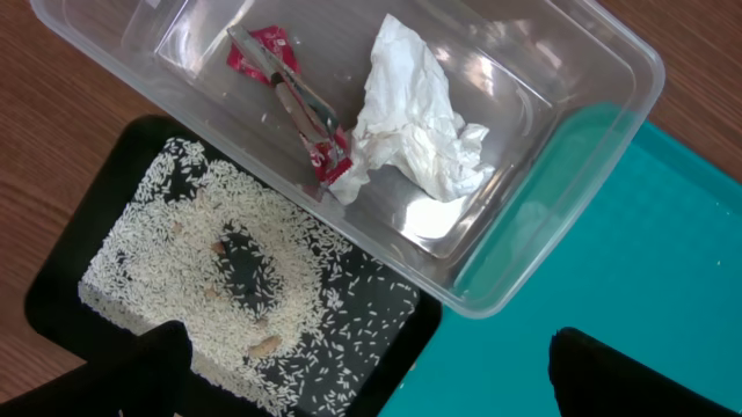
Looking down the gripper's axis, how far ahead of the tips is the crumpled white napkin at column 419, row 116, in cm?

The crumpled white napkin at column 419, row 116: 19.2 centimetres.

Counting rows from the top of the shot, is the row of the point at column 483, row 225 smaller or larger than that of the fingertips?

The row number is smaller for the point at column 483, row 225.

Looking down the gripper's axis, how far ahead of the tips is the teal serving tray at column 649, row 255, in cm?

The teal serving tray at column 649, row 255: 20.1 centimetres.

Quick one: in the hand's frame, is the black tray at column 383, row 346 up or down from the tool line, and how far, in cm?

For the arm to point straight at the black tray at column 383, row 346, its up/down shift in the gripper's own frame is 17.5 centimetres down.

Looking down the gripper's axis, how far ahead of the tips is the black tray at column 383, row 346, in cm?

The black tray at column 383, row 346: 16.7 centimetres.

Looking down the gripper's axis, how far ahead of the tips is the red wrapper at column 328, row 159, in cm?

The red wrapper at column 328, row 159: 19.5 centimetres.

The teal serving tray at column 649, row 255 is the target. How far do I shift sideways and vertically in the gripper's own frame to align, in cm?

Go 23.9 centimetres to the right and 10.5 centimetres down.

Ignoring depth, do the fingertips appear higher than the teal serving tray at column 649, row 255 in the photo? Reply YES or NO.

NO.

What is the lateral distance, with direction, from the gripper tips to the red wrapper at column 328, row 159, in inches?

Probably 1.3 inches to the left.

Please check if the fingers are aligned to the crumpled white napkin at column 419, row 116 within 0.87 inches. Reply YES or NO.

NO

